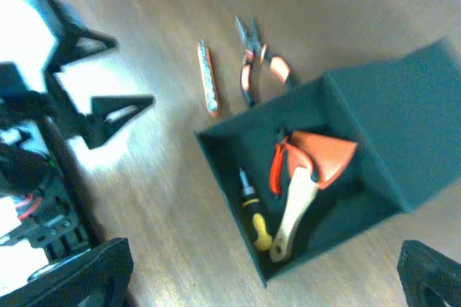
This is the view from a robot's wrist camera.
To get the wooden handle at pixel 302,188 more centred, should the arm rotate the camera a bit left? Answer: no
In the camera image, with column numbers increasing rightward, does the wooden handle have a smaller or larger column number than the gripper? Answer: larger
Is a small leftward camera yaw a good way to centre the box at pixel 402,105? Answer: no
Which side of the box at pixel 402,105 do I nudge, right or left, so it ends up closer to the middle of the image? Answer: right
